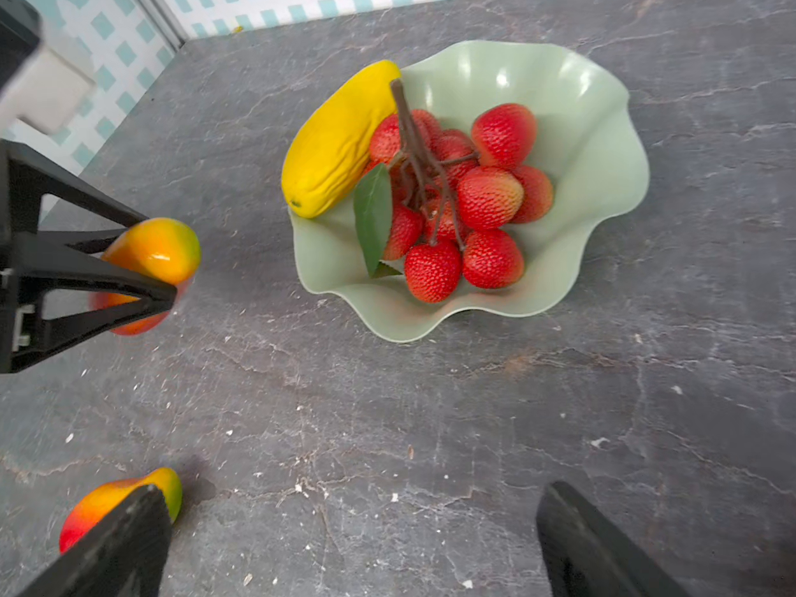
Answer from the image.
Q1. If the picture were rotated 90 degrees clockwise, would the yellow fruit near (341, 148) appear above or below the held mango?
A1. below

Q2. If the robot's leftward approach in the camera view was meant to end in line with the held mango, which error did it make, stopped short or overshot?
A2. stopped short

